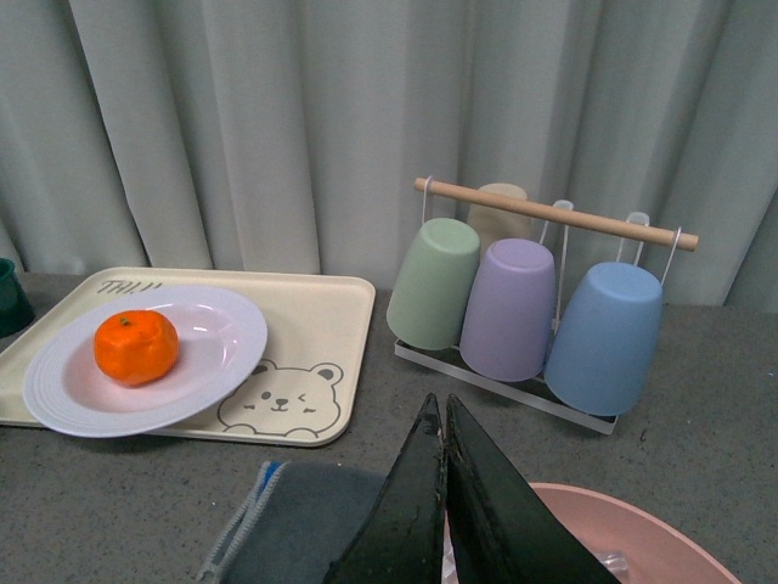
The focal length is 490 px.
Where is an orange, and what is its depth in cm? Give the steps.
Location: (136, 343)
Opposite edges: (136, 310), (136, 385)
Apparent size = 385 - 310 = 75 px
Real size ≈ 7.3 cm
Distance = focal length × real size / apparent size = 490 × 7.3 / 75 = 47.7 cm
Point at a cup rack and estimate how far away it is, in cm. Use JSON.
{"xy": [530, 392], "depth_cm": 46.0}
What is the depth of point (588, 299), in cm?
35.5
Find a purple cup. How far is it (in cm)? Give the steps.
Location: (506, 329)
Opposite edges: (496, 380), (524, 239)
Apparent size = √((524 - 496)² + (380 - 239)²) = 144 px
Real size ≈ 12.2 cm
Distance = focal length × real size / apparent size = 490 × 12.2 / 144 = 41.5 cm
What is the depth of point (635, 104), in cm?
50.9
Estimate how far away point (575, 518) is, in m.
0.277
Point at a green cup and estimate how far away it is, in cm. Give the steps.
Location: (428, 303)
Opposite edges: (417, 347), (450, 219)
Apparent size = √((450 - 417)² + (347 - 219)²) = 132 px
Real size ≈ 12.2 cm
Distance = focal length × real size / apparent size = 490 × 12.2 / 132 = 45.3 cm
